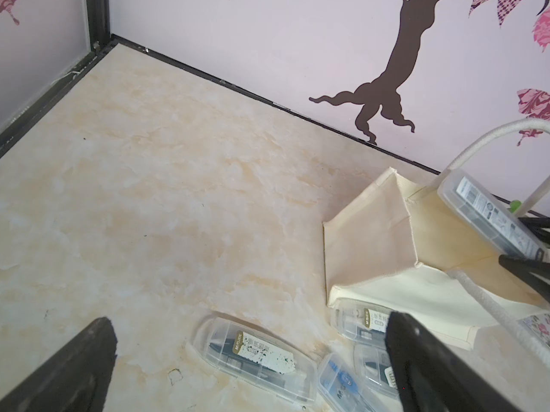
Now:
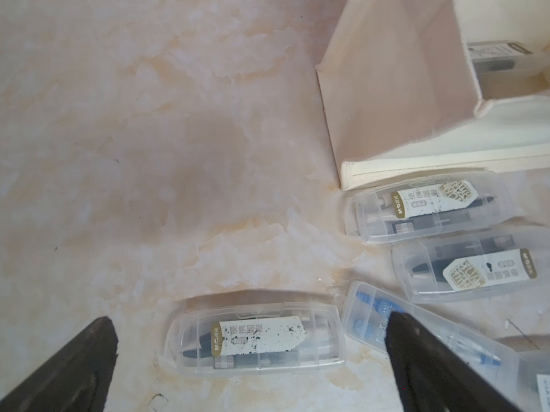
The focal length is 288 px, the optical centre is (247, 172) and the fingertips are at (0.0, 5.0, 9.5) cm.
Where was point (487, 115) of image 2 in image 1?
[420, 268]
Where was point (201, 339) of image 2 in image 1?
[226, 339]
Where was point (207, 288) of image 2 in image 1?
[234, 311]
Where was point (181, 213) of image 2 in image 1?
[232, 256]
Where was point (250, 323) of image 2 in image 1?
[262, 342]
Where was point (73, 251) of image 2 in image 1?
[156, 243]
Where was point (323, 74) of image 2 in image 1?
[328, 228]
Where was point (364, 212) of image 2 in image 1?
[344, 314]
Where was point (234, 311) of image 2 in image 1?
[252, 331]
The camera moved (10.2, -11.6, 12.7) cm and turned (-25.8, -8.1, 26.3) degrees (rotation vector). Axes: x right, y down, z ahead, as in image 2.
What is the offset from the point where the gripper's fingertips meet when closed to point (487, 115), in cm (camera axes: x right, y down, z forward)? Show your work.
In image 1: (420, 268)
Lens distortion: small, but non-square pixels can throw off triangulation
Depth ≈ 13.8 cm
Right of the camera = (x - centre x) * depth / focal length = (487 - 247) * 13.8 / 288 = 11.5 cm
Down from the camera = (y - centre y) * depth / focal length = (115 - 172) * 13.8 / 288 = -2.7 cm
From the fingertips = (right, down, depth) - fingertips = (11.5, -2.7, 13.8) - (0.0, 5.0, 9.5) = (11.5, -7.7, 4.3) cm
Would closing now pinch that exact spot? no
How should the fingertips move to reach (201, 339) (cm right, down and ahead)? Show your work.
In image 1: (226, 339)
Lens distortion: small
Without the rotation = (226, 339) rotated by (25.8, 8.1, -26.3) degrees = (306, 183)
Parallax in y = 183 - 339 = -156 px
Pixels from centre = 183 - 172 = 11 px
Depth = (focal length * move down - pixels from centre * move ahead) / parallax = (288 * (-11.6) - 11 * 12.7) / (-156) = (-3340.8 - 139.7) / (-156) = -3480.5 / (-156) = 22.3 cm
Right of the camera ≈ -3.6 cm
Down from the camera ≈ 12.2 cm
From the fingertips = (right, down, depth) - fingertips = (-3.6, 12.2, 22.3) - (0.0, 5.0, 9.5) = (-3.6, 7.2, 12.8) cm
Would closing now pinch that exact spot? no
